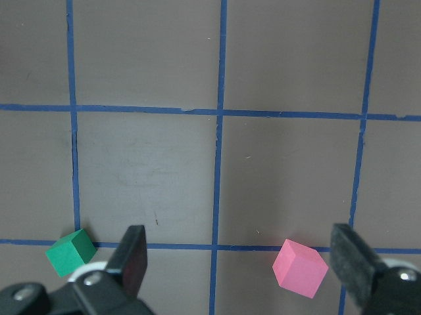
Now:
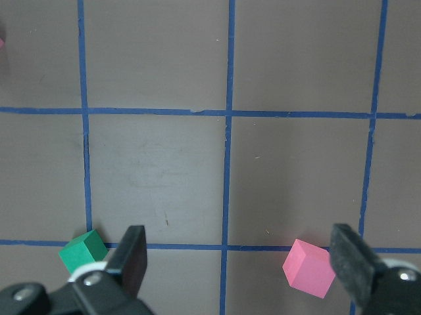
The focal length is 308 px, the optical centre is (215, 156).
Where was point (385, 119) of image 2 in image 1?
[376, 120]
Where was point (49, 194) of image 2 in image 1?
[35, 193]
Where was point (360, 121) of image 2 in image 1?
[351, 122]
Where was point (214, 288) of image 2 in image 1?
[203, 288]
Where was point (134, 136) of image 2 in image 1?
[124, 134]
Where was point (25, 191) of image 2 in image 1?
[12, 189]
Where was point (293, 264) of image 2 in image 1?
[282, 264]
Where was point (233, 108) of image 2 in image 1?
[225, 107]
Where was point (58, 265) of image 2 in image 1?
[45, 265]
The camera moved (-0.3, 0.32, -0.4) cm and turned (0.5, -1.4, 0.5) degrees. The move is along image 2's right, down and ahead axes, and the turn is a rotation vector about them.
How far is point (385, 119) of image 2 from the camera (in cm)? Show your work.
In image 1: (376, 120)
Lens distortion: small
With the camera's turn undone = (376, 120) rotated by (-0.5, 1.4, -0.5) degrees = (385, 121)
Shift in y = 121 - 119 = 2 px, too small to triangulate
Depth by eye ≈ 50.7 cm
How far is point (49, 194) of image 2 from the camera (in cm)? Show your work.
In image 1: (35, 193)
Lens distortion: small
With the camera's turn undone = (35, 193) rotated by (-0.5, 1.4, -0.5) degrees = (45, 197)
Shift in x = 45 - 49 = -4 px, too small to triangulate
Depth by eye ≈ 52.9 cm
